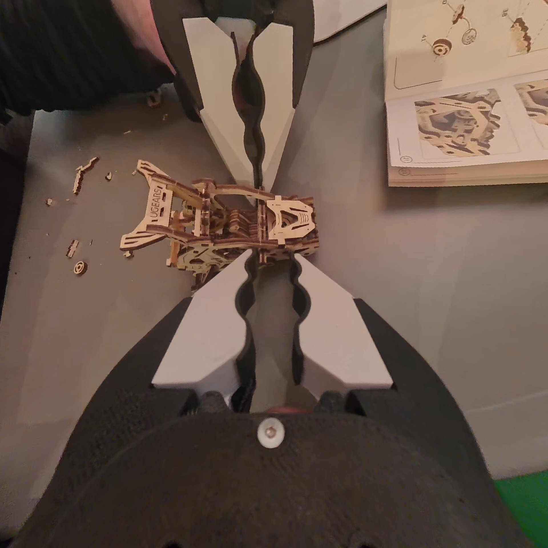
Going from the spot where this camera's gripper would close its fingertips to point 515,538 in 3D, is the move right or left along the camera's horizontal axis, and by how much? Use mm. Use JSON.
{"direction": "right", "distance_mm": 41}

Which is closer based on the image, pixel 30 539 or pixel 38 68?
pixel 30 539

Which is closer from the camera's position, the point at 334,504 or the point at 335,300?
the point at 334,504

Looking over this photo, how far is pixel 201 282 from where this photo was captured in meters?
0.170

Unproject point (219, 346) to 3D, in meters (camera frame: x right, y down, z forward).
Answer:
(-0.017, 0.023, 0.073)

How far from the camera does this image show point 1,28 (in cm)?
22.8

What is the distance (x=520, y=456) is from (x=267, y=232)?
0.163m

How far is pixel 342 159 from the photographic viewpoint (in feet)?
0.577

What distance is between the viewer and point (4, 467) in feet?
0.611

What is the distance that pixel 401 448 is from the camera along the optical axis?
47 mm

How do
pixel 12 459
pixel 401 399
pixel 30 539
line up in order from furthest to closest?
pixel 12 459 > pixel 401 399 > pixel 30 539

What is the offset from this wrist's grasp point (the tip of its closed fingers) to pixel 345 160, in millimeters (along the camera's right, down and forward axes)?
(54, -71, 22)

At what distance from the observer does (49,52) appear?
0.772 feet

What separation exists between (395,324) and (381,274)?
0.031 metres

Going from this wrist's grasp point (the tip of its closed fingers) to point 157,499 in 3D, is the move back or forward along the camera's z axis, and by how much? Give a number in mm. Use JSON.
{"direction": "back", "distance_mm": 112}

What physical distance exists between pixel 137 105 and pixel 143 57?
0.069 metres

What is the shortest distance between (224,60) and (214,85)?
14 mm

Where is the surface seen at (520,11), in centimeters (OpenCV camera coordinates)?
(14.9, -15.9, 13.9)

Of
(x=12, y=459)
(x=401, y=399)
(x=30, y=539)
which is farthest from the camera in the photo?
(x=12, y=459)

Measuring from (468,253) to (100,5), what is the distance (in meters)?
0.351

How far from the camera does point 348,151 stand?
0.176 metres

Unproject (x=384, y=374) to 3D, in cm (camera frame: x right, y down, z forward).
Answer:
(3.2, 2.9, 6.6)

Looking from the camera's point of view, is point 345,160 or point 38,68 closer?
point 345,160

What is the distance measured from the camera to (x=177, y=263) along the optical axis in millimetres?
145

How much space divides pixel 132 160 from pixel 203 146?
9.2cm

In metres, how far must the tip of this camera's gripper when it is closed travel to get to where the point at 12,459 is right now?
0.271

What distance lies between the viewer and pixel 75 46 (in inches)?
8.98
